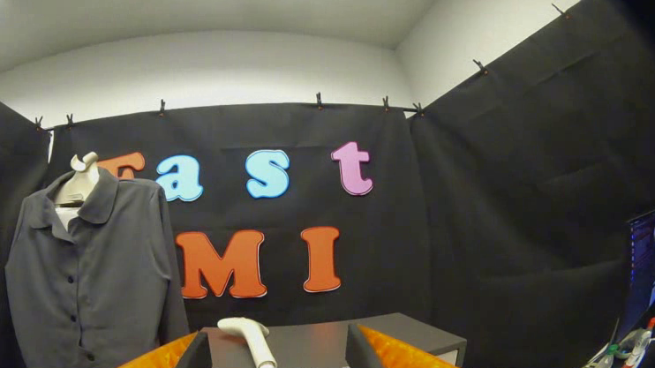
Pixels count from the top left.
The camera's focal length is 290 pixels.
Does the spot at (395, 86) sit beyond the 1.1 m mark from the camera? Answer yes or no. Yes
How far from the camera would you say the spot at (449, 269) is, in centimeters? 123.2 cm
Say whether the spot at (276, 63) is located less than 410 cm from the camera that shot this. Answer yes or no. Yes
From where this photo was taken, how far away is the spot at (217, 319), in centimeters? 100.2 cm
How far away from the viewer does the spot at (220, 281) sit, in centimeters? 105.7 cm
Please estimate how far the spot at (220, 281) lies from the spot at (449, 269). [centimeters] 104.1 cm
